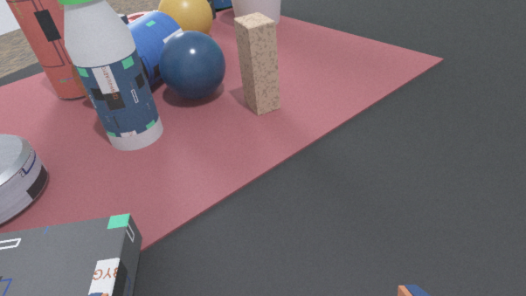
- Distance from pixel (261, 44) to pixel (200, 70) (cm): 6.7
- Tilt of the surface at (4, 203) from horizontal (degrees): 90
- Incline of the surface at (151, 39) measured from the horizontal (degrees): 52
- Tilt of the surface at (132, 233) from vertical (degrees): 0
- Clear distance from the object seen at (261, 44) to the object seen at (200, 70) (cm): 2.2
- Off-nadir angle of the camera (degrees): 52
